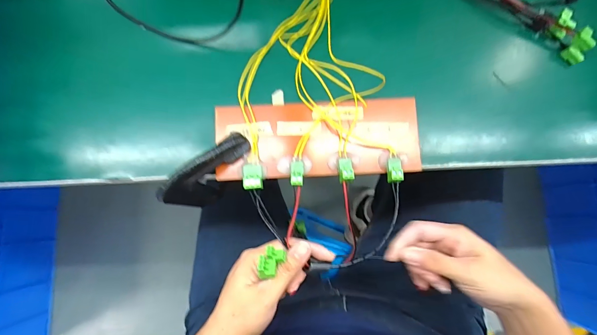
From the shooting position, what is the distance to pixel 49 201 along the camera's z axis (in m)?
0.981

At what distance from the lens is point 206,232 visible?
0.532m

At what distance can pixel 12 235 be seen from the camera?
86.0cm

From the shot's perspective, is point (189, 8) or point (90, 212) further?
point (90, 212)

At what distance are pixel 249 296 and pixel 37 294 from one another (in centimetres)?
100.6

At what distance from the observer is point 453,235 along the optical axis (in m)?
0.322

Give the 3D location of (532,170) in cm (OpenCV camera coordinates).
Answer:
(77.5, 1.1, 102.2)

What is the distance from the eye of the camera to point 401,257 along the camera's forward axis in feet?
1.059

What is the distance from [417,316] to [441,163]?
0.221m

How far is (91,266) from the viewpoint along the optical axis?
3.348 feet

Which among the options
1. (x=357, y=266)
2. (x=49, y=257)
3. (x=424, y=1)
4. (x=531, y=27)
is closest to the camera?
(x=531, y=27)

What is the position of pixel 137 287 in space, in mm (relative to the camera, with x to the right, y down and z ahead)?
(-539, 402, 1034)

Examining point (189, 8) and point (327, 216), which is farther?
point (327, 216)

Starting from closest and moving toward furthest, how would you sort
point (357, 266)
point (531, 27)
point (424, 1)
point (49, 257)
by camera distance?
point (531, 27) < point (424, 1) < point (357, 266) < point (49, 257)

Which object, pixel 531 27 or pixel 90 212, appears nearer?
pixel 531 27

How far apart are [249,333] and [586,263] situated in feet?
3.359

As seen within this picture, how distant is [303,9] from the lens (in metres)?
0.328

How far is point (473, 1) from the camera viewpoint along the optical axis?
34.2 centimetres

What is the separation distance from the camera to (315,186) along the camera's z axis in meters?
1.015

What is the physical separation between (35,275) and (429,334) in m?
1.093

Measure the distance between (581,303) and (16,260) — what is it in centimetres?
160.2

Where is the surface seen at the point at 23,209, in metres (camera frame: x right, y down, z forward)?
(-0.796, 0.121, 0.894)

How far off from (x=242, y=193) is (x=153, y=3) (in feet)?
0.989
